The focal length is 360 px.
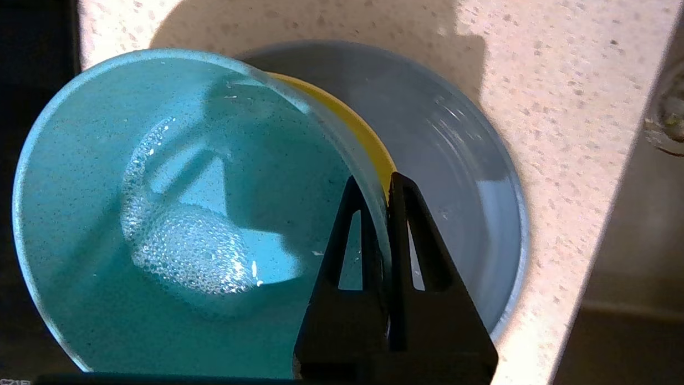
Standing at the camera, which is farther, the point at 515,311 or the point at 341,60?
the point at 515,311

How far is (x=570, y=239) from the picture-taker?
210 mm

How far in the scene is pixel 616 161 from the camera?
0.659 ft

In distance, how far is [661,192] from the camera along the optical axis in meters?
0.460

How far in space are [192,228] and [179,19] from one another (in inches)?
3.84

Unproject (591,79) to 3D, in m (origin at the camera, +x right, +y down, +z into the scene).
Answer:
(0.132, -0.060, 0.189)

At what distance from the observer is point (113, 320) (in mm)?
157

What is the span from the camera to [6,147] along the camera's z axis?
17.3 cm

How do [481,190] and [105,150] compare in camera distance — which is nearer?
[105,150]

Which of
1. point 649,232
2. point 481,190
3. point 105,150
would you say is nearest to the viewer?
point 105,150

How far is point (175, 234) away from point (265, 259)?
0.045m

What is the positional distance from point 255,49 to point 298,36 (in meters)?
0.021

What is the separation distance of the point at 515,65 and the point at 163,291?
0.211m

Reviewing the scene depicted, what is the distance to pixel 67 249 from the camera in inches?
5.94

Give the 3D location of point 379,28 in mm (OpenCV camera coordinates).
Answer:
(18, -79, 174)

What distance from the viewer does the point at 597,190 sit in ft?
0.669

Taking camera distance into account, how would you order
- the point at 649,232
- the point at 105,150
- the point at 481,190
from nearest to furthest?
the point at 105,150
the point at 481,190
the point at 649,232

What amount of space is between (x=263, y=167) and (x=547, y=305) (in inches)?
7.53

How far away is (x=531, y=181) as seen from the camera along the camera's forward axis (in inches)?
7.86

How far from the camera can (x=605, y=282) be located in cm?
49.0

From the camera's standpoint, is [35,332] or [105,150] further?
[35,332]

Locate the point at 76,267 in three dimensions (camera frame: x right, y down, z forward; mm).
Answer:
(-114, 32, 153)

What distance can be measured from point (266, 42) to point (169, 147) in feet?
0.218
